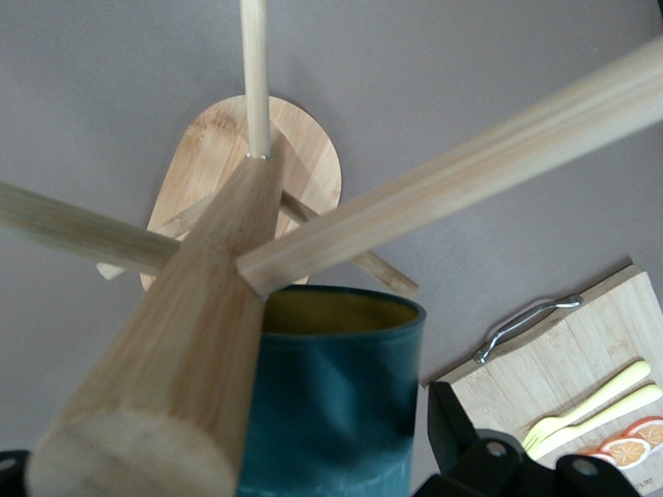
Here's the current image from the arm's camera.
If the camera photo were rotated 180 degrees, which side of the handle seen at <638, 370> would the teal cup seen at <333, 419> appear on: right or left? Right.
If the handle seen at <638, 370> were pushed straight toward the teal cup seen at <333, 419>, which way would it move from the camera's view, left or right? Left.
